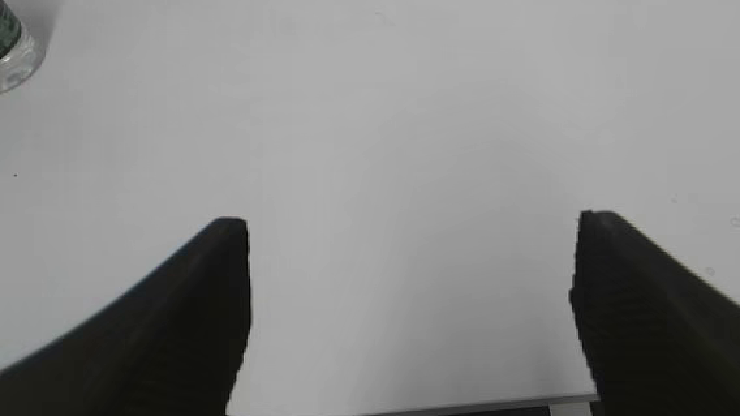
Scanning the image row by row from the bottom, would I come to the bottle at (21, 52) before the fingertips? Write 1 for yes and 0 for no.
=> 0
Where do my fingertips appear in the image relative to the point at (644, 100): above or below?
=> below
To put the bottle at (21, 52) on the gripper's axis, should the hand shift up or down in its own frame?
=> down
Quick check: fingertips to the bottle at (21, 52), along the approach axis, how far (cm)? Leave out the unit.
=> 32.4
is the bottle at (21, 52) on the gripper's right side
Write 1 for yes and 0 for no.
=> 0
